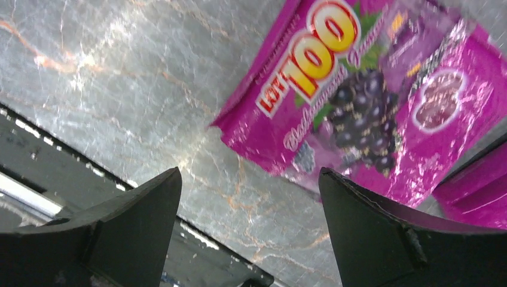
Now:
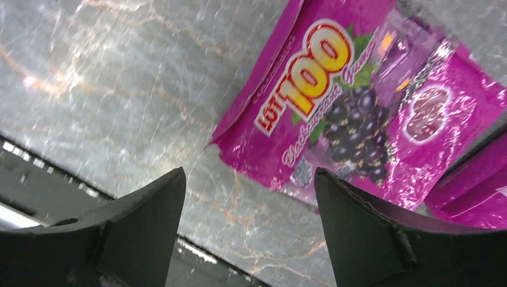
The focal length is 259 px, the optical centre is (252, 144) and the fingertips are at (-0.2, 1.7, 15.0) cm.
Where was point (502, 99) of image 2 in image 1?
out of view
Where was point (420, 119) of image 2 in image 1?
[431, 107]
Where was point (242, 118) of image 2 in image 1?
[244, 99]
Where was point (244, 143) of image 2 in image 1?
[246, 125]
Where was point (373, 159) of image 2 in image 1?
[380, 147]
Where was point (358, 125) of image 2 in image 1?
[364, 110]
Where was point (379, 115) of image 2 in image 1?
[388, 101]
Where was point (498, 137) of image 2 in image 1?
out of view
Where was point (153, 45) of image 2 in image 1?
[159, 26]
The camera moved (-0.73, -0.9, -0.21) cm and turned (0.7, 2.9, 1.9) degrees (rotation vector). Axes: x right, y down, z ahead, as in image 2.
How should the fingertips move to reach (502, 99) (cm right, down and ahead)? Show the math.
Match in image 1: out of view, so can't triangulate
Depth by eye ≈ 16.0 cm
Right of the camera ≈ 15.6 cm
Down from the camera ≈ -2.8 cm
Offset = (right, down, depth) - fingertips = (15.6, -2.8, 16.0) - (-0.2, 1.7, 15.0) = (15.8, -4.5, 1.0) cm
Between the fingers? no
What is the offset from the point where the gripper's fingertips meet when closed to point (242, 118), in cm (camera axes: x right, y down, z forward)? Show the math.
Match in image 1: (244, 99)
Lens distortion: small
Without the rotation = (244, 99) rotated by (-0.7, -2.9, -1.9) degrees = (229, 103)
Disparity in y = 103 - 118 = -15 px
Pixels from centre = 103 - 144 = -41 px
Depth = (focal length * move down - pixels from centre * move ahead) / disparity = (259 * (-0.9) - (-41) * (-0.21)) / (-15) = (-233.1 - 8.61) / (-15) = -241.71 / (-15) = 16.1 cm
Right of the camera = (x - centre x) * depth / focal length = (242 - 252) * 16.1 / 259 = -0.6 cm
Down from the camera = (y - centre y) * depth / focal length = (118 - 144) * 16.1 / 259 = -1.6 cm
Offset = (right, down, depth) - fingertips = (-0.6, -1.6, 16.1) - (-0.2, 1.7, 15.0) = (-0.4, -3.3, 1.1) cm
Between the fingers? no
